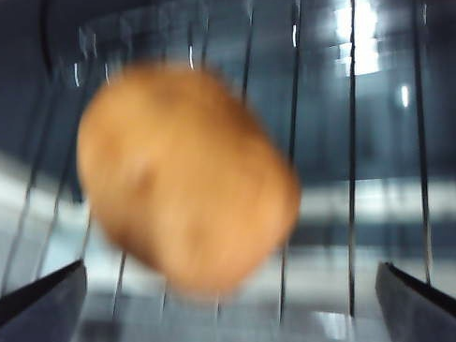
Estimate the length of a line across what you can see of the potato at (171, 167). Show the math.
Real size ≈ 6.7 cm
Opposite edges: (99, 90), (261, 264)
Size in pixels = √((261 - 99)² + (264 - 90)²) = 238 px
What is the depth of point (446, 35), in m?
0.207
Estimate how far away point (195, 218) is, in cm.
10.2
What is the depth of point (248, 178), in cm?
10.4
